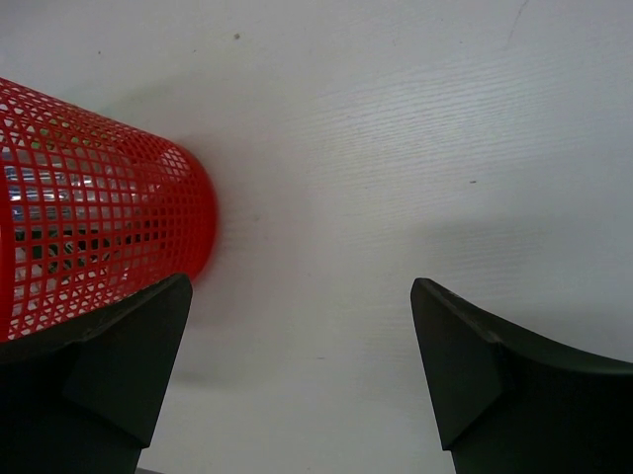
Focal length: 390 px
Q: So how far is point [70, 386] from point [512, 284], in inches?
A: About 11.6 in apart.
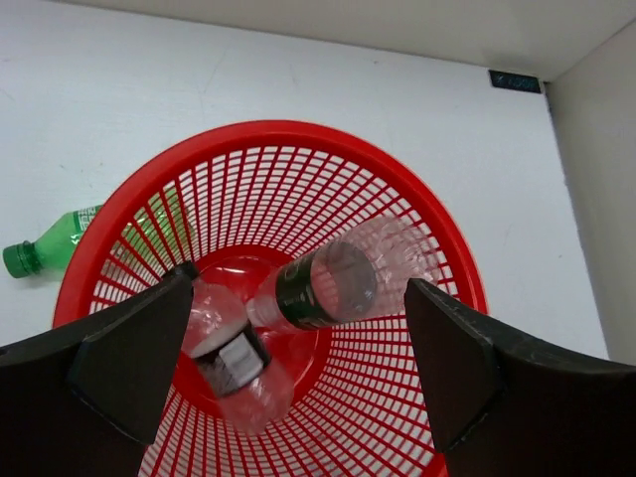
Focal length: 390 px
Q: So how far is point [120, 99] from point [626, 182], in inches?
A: About 28.9 in apart.
